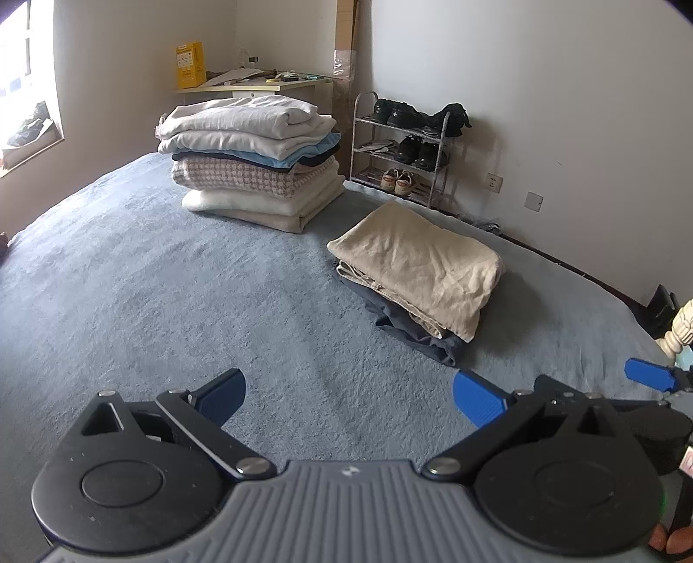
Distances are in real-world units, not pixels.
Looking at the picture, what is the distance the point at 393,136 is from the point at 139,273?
1354 millimetres

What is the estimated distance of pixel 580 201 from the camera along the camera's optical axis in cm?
117.8

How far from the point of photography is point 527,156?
1211 mm

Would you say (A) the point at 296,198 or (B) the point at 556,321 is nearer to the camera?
(B) the point at 556,321

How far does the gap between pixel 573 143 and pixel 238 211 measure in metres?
1.39

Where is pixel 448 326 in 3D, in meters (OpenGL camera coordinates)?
(0.120, -0.037, -0.381)

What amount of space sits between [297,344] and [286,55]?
1.87 m

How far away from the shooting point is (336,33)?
124.2cm

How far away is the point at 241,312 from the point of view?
429 millimetres

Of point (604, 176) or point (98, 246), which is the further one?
point (604, 176)

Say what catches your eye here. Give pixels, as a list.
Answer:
- blown-out window [26, 65]

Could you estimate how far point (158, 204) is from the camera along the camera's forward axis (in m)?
0.66

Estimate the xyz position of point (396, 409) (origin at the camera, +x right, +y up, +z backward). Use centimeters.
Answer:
(5.1, -12.4, -33.8)

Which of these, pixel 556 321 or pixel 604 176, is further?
pixel 604 176

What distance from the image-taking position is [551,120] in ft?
3.46

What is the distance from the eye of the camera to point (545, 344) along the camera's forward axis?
40.4 centimetres

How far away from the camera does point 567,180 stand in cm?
116.5

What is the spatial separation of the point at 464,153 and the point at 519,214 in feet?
1.30
